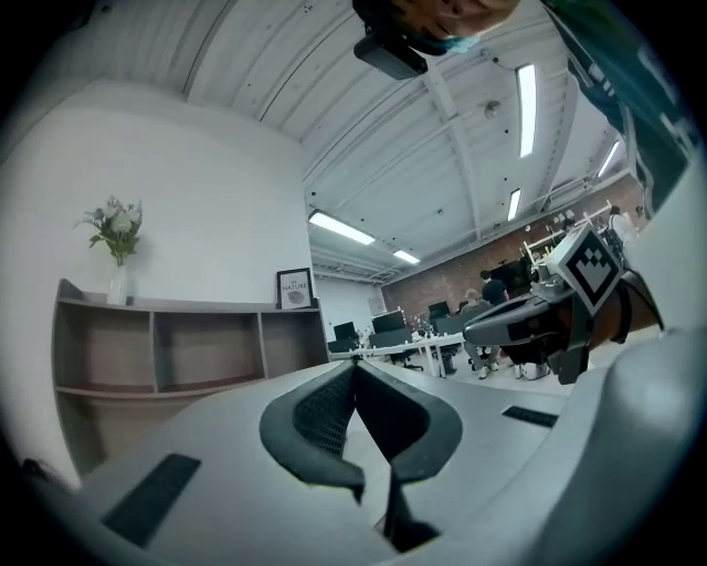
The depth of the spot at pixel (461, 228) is 391.9 cm.
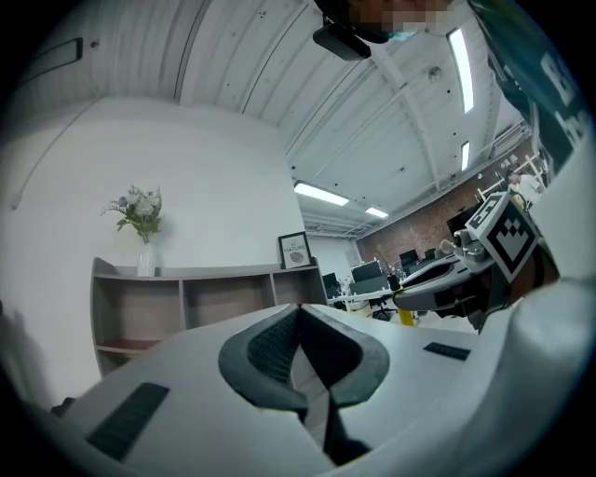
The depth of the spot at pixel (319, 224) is 449.1 cm.
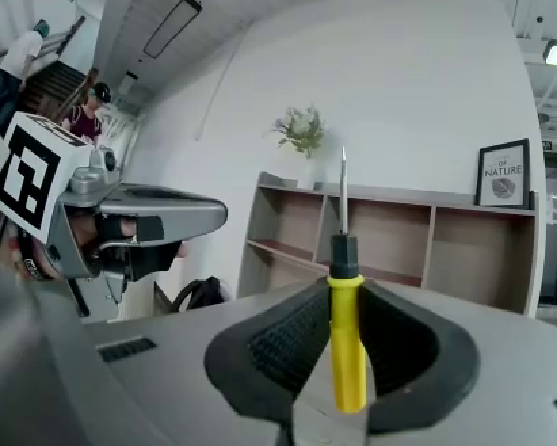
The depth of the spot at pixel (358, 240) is 68.5 cm.
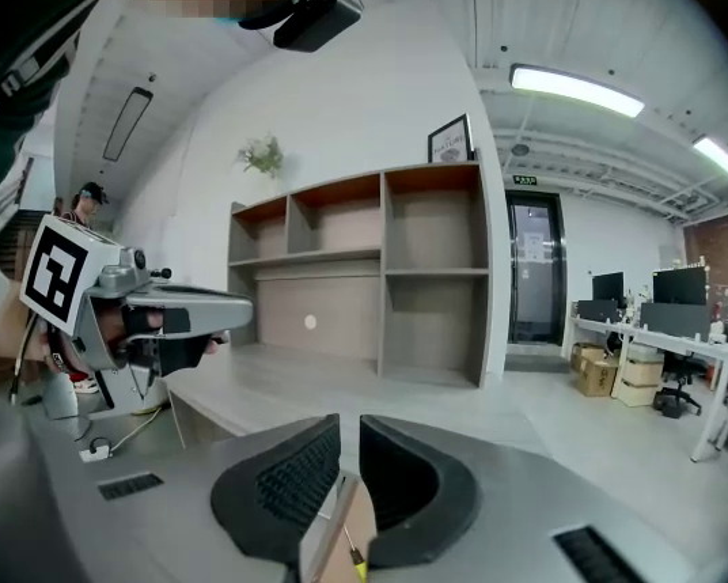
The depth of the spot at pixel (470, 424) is 29.3 cm.
